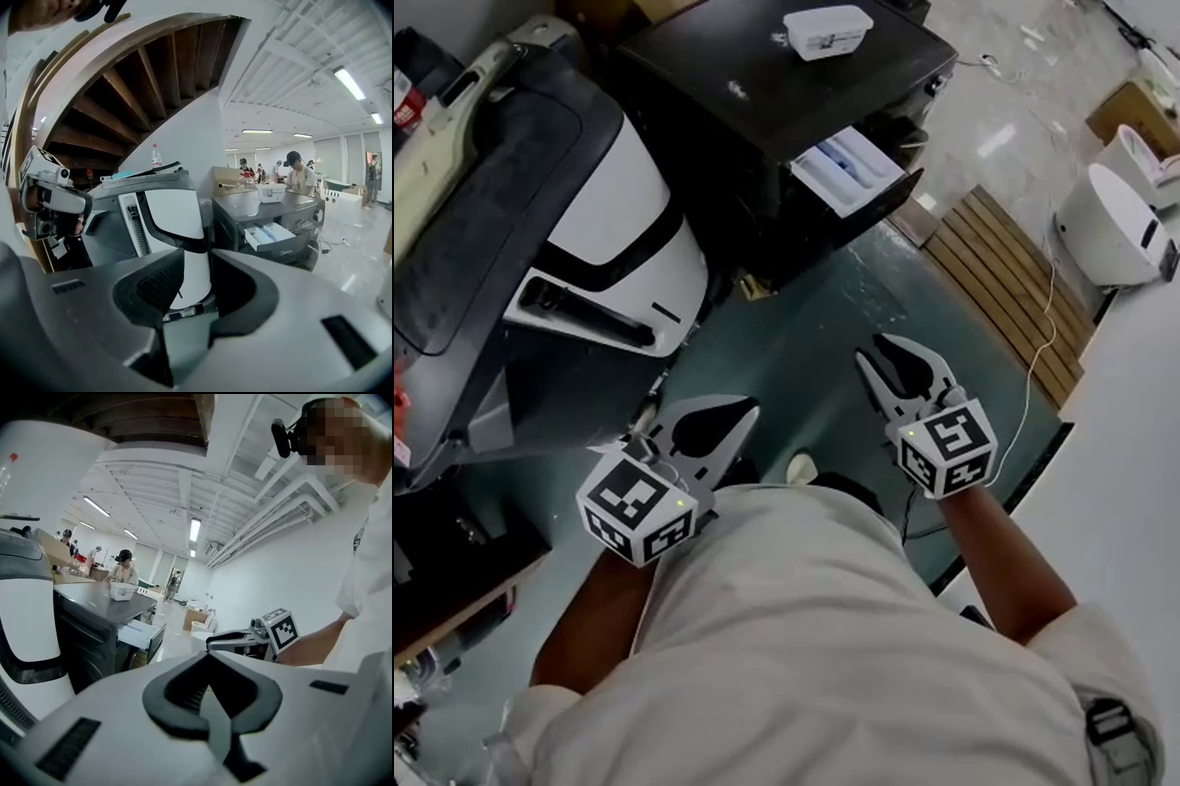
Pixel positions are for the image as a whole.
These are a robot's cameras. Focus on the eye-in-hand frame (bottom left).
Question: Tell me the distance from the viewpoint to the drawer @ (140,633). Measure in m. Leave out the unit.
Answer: 0.493

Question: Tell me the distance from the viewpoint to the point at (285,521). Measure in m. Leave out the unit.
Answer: 1.180

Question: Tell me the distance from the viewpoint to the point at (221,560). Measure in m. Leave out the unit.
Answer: 4.226

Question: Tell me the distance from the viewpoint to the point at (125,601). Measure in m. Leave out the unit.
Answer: 0.657

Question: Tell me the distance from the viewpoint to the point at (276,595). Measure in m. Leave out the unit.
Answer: 1.257

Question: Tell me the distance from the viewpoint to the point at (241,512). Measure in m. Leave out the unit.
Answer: 1.812

